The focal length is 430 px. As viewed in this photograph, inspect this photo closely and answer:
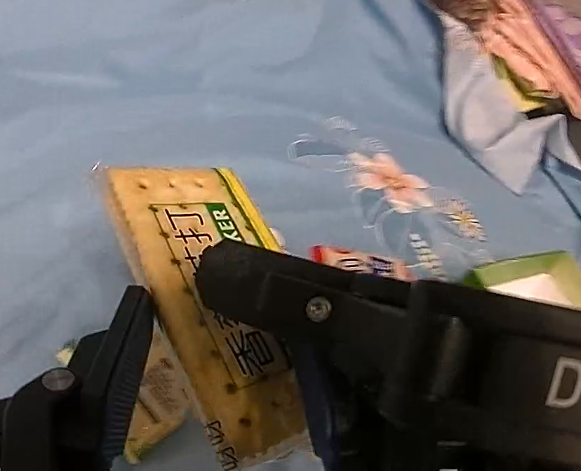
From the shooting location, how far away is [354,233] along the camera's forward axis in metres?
0.402

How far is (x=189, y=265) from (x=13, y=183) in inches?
9.45

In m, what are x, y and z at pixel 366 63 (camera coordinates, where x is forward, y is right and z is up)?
(0.633, 0.126, 0.266)

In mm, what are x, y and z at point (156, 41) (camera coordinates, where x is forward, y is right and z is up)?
(469, -161, 238)

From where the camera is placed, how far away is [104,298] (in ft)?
0.826

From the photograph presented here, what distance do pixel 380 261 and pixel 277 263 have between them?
0.283 m

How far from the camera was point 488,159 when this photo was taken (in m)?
0.673

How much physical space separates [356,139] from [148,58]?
10.99 inches

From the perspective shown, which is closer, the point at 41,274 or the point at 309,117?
the point at 41,274

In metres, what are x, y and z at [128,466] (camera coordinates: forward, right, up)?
(0.188, -0.078, -0.122)

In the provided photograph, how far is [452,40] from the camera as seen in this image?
0.634 metres

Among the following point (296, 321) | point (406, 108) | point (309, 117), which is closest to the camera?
point (296, 321)

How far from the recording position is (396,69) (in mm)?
650

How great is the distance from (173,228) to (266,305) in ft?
0.153

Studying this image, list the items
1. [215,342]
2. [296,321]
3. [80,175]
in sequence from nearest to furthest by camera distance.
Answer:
[296,321]
[215,342]
[80,175]

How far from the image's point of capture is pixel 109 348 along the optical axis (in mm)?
82

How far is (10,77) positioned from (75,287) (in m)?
0.271

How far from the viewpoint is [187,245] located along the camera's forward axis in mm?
122

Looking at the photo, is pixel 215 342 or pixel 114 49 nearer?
pixel 215 342

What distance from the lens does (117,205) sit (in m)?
0.119

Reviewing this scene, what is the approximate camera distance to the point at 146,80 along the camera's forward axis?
17.35 inches

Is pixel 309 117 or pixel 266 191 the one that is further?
pixel 309 117

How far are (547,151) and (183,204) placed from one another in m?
0.813
